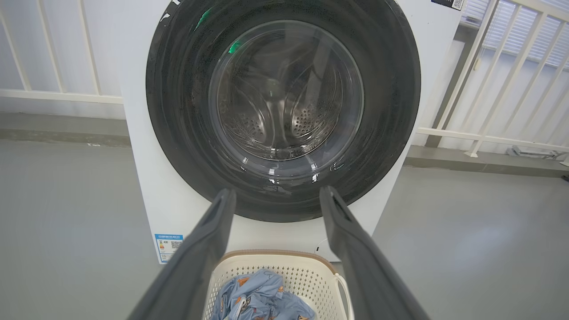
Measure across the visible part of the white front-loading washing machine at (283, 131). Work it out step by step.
Physical span ≈ 50.8 cm
Endpoints: (129, 131), (413, 131)
Span in pixels = 413 - 129 = 284 px
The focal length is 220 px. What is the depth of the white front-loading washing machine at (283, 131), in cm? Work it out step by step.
Depth = focal length · physical span / span in pixels = 220 · 50.8 / 284 = 39.4 cm
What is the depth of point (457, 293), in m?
0.59
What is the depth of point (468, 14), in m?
0.98
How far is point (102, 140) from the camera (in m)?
1.08
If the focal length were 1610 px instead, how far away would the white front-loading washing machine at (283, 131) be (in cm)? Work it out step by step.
Depth = focal length · physical span / span in pixels = 1610 · 50.8 / 284 = 288.0 cm
